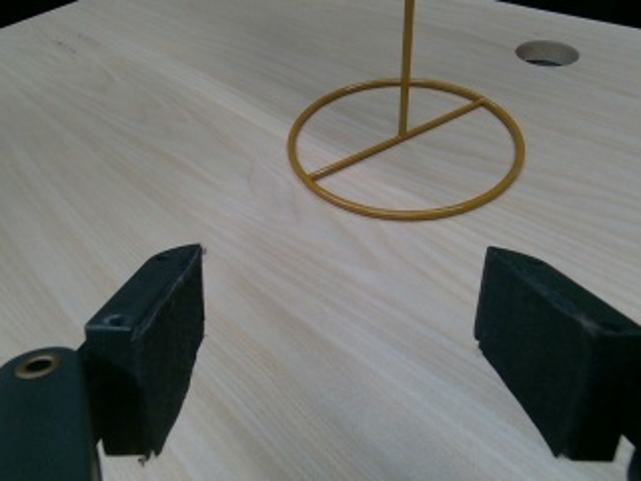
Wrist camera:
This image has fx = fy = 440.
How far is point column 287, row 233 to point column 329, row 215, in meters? 0.028 m
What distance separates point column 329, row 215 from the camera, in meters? 0.266 m
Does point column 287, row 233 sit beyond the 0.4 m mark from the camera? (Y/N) N
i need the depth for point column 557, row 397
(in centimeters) 7.7 cm
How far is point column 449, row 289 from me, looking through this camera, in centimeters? 22.4 cm
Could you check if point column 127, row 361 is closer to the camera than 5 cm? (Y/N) N
